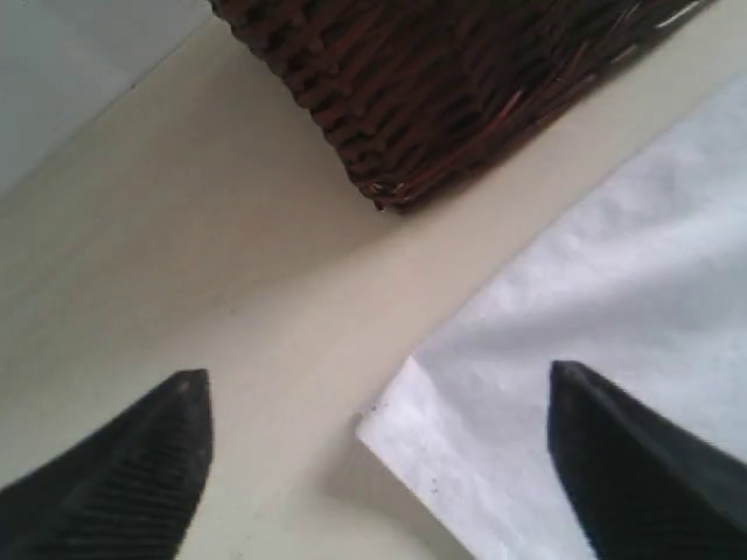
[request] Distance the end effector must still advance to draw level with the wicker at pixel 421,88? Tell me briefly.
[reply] Roughly 140 mm.
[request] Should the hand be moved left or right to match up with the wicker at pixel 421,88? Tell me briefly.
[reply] Right, judging by the image.
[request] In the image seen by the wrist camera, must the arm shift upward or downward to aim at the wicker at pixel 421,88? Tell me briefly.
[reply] The answer is up.
